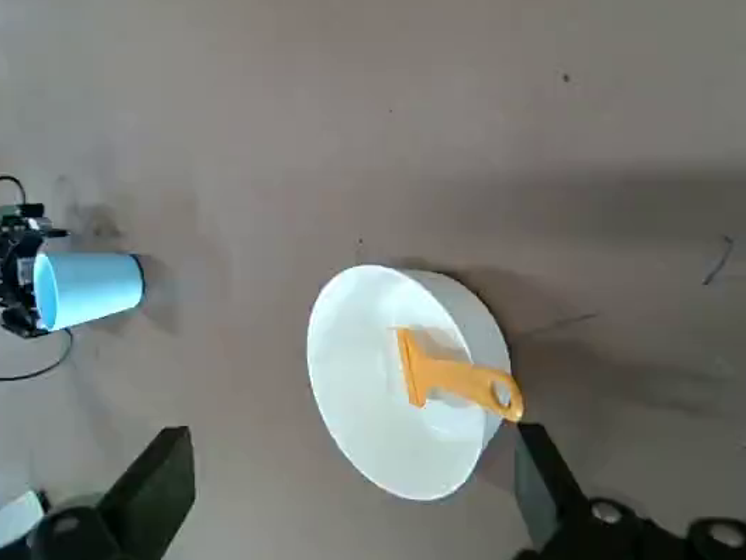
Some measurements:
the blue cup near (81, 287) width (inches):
2.6
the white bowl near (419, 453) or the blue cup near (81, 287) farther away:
blue cup
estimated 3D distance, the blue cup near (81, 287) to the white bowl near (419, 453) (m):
0.375
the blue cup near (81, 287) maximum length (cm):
10.2
